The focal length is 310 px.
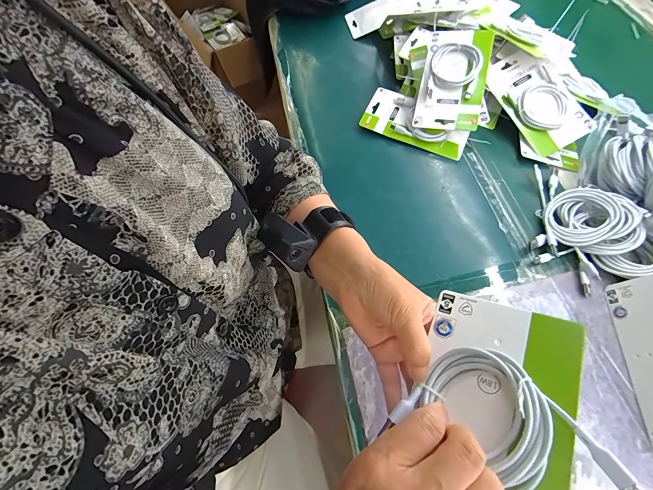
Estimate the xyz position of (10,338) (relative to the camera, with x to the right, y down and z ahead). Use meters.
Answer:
(-0.133, 0.039, 0.130)

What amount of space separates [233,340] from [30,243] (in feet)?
0.60

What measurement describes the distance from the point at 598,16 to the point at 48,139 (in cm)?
116.2

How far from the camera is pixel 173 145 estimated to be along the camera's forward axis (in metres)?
0.20

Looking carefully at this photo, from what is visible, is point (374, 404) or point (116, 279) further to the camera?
point (374, 404)

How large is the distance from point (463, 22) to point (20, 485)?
2.597 ft

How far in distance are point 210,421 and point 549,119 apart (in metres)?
0.62

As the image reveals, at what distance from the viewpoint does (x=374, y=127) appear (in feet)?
1.78

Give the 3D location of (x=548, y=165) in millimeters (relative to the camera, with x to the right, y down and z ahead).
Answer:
(359, -129, 500)

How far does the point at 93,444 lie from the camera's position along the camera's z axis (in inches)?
6.10

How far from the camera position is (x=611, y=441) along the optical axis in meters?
0.33

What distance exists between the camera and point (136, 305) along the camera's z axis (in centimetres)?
18.5

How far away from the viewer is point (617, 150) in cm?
44.9

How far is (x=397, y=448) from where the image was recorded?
0.18 m

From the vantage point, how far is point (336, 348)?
1.222 feet

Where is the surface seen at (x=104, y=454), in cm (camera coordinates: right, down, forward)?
(-11.4, 10.7, 15.9)

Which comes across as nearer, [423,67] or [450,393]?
[450,393]

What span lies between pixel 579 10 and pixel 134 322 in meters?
1.23

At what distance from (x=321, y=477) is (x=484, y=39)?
0.73 meters

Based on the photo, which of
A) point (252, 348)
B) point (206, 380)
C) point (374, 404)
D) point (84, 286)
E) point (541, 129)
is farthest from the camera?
point (541, 129)

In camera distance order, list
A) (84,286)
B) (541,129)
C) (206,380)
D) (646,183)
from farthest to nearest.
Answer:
(541,129) > (646,183) > (206,380) > (84,286)

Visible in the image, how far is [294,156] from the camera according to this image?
0.35m

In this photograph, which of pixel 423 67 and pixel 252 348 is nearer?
pixel 252 348
